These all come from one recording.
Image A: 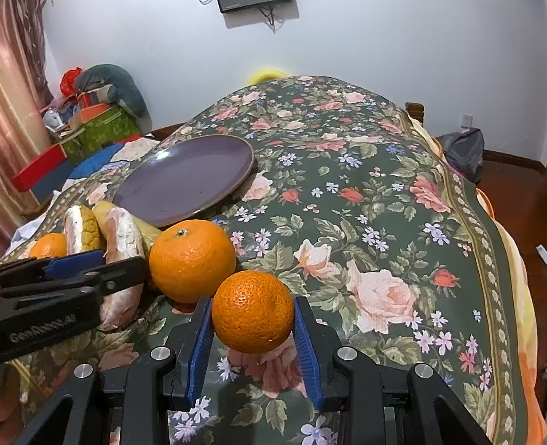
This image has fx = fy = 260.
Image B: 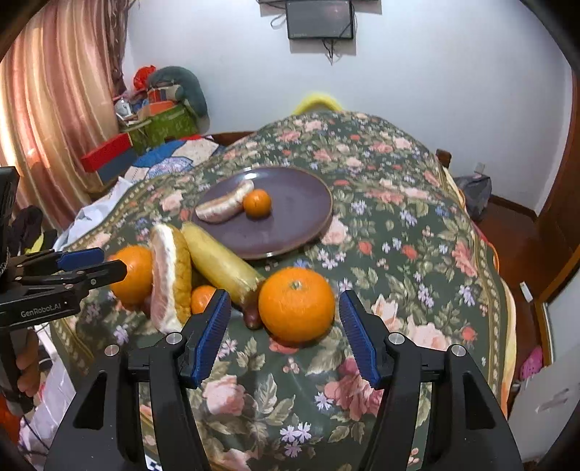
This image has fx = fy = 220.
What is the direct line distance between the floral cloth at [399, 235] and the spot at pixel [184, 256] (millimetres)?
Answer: about 247 mm
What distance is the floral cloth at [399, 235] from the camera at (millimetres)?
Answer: about 258 mm
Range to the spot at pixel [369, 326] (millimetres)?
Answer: about 82 mm
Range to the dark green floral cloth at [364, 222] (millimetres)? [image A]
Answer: about 227 mm
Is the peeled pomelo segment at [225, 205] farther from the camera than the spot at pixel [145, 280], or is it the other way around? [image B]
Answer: the peeled pomelo segment at [225, 205]
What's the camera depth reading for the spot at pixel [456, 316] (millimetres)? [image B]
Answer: about 178 mm
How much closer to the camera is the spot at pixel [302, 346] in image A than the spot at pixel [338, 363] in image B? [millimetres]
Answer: 65 mm
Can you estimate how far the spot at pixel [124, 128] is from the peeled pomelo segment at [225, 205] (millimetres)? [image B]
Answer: about 1730 mm
